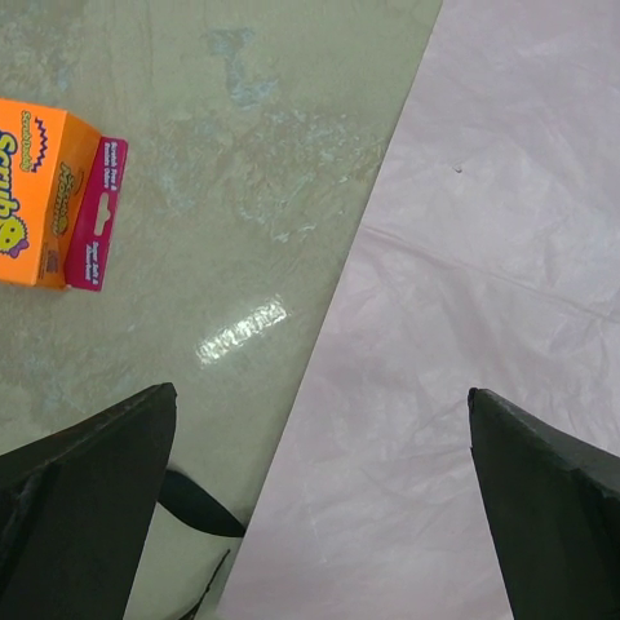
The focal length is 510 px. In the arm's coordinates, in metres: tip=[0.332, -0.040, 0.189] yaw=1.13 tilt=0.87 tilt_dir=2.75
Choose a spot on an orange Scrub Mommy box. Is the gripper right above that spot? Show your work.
Orange Scrub Mommy box: pixel (10, 187)
Where the gripper would land: (348, 360)
Gap right in the picture ≈ -0.191 m
Gap up in the picture ≈ 0.101 m
Picture right, in the arm's axes = (cos(yaw), sin(yaw)) = (cos(1.13), sin(1.13)) = (0.427, 0.904)
Picture up, in the arm's axes = (-sin(yaw), cos(yaw)) = (-0.904, 0.427)
Move = gap right * picture right + gap up * picture up = -0.191 * (0.427, 0.904) + 0.101 * (-0.904, 0.427) = (-0.173, -0.130) m
Goal = tip + move = (0.332, -0.040) + (-0.173, -0.130) = (0.159, -0.170) m
Distance to move = sqrt((-0.173)^2 + (-0.130)^2) = 0.216 m
Lined up (within 0.02 m)? 0.216 >= 0.02, so no
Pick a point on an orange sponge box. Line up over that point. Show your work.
Orange sponge box: pixel (27, 154)
Where the gripper would land: (348, 360)
Gap right in the picture ≈ -0.182 m
Gap up in the picture ≈ 0.120 m
Picture right, in the arm's axes = (cos(yaw), sin(yaw)) = (cos(1.13), sin(1.13)) = (0.427, 0.904)
Picture up, in the arm's axes = (-sin(yaw), cos(yaw)) = (-0.904, 0.427)
Move = gap right * picture right + gap up * picture up = -0.182 * (0.427, 0.904) + 0.120 * (-0.904, 0.427) = (-0.186, -0.113) m
Goal = tip + move = (0.332, -0.040) + (-0.186, -0.113) = (0.146, -0.153) m
Distance to move = sqrt((-0.186)^2 + (-0.113)^2) = 0.218 m
Lined up already (within 0.02 m)? 0.218 >= 0.02, so no
